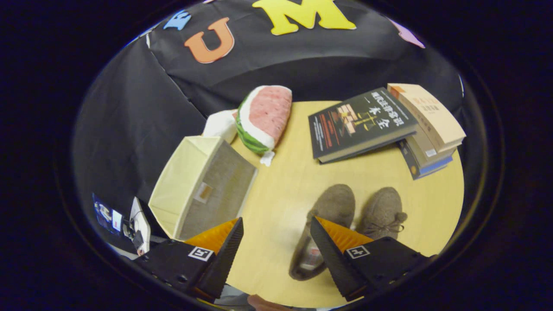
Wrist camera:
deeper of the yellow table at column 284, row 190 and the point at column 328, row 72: point at column 328, row 72
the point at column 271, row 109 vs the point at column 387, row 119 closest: point at column 387, row 119
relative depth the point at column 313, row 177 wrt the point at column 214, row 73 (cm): -22.4
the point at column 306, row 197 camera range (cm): 30.3
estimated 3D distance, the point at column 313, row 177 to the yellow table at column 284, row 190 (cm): 8.0
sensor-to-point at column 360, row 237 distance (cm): 8.0
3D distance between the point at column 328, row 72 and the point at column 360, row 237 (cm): 62.2
